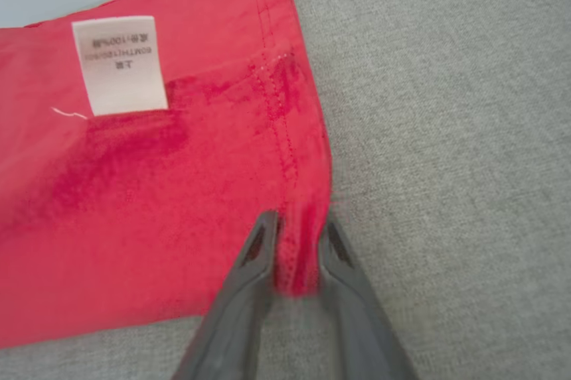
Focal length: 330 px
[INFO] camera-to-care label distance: 10.9cm
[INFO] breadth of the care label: 2.6cm
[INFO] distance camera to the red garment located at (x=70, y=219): 11.6cm
